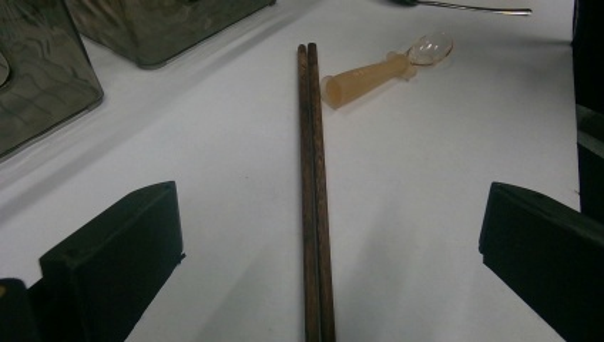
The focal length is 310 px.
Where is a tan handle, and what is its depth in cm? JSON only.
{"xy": [346, 86], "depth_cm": 19.1}
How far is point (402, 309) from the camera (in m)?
0.124
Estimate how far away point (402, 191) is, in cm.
16.3
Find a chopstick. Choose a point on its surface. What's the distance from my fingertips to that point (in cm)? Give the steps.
Where the fingertips would meet: pixel (330, 188), depth ~ 11.2 cm
Chopstick: pixel (319, 321), depth ~ 11.7 cm
Forward = object depth - fingertip depth = 11.7 - 11.2 = 0.5 cm
Right of the fingertips ~ -0.3 cm
Down from the fingertips ~ 5.1 cm
Straight-line distance = sqrt(forward**2 + right**2 + down**2) = sqrt(0.5**2 + (-0.3)**2 + 5.1**2) = 5.1 cm
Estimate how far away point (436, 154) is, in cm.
18.4
